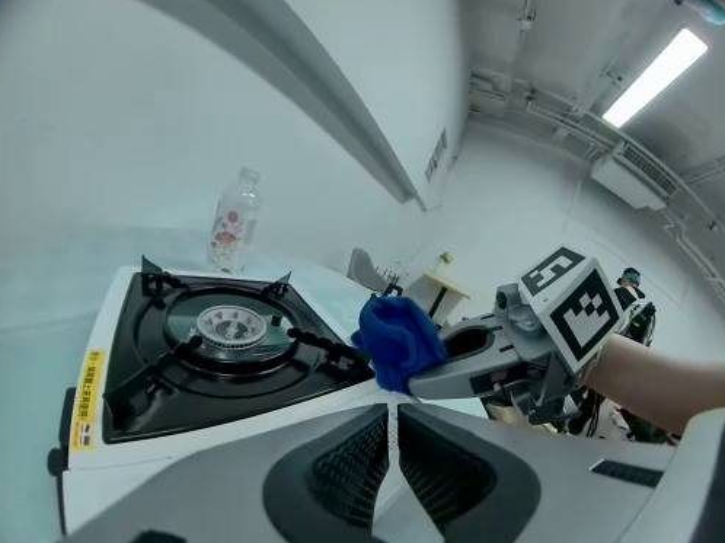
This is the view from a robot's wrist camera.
| the cloth real width | 6.6 cm |
| d(the stove @ x=213, y=350, the cloth @ x=399, y=339) | 15.6 cm |
